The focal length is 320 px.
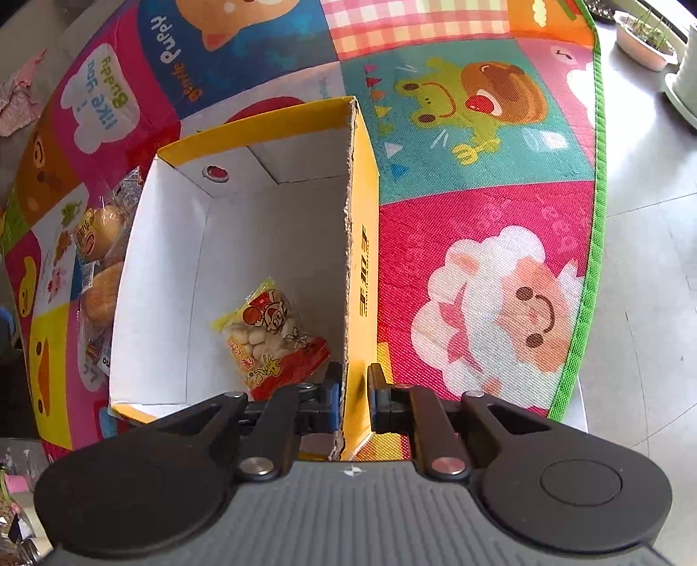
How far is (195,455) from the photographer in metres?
0.054

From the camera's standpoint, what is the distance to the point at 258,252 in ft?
0.658

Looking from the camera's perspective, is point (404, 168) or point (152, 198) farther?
point (404, 168)

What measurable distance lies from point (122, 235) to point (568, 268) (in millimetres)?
398

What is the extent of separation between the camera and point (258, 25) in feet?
0.797

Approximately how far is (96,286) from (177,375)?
13.8cm

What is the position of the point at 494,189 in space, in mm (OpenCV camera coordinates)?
(107, -79, 218)

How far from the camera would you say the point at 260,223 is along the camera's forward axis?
203 mm

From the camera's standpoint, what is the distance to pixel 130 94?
269 millimetres

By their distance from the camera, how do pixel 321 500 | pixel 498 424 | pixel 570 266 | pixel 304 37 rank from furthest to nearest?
pixel 304 37 → pixel 570 266 → pixel 498 424 → pixel 321 500

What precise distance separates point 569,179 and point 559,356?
142 millimetres

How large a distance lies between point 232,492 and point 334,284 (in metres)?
0.147

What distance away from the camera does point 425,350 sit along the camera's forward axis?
0.203 meters

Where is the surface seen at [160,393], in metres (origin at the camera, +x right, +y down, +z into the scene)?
(-0.122, 0.063, 0.172)

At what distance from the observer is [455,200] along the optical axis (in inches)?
8.74

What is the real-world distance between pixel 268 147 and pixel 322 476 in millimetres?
176

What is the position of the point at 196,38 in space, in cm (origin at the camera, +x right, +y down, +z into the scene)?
(-17.1, -28.1, 23.9)

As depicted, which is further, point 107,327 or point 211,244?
point 107,327

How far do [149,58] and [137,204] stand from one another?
0.593 ft

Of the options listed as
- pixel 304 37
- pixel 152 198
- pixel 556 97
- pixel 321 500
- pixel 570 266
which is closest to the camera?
pixel 321 500

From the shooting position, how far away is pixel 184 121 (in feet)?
1.034

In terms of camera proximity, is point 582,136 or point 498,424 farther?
point 582,136

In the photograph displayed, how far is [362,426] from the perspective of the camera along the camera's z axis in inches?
5.31
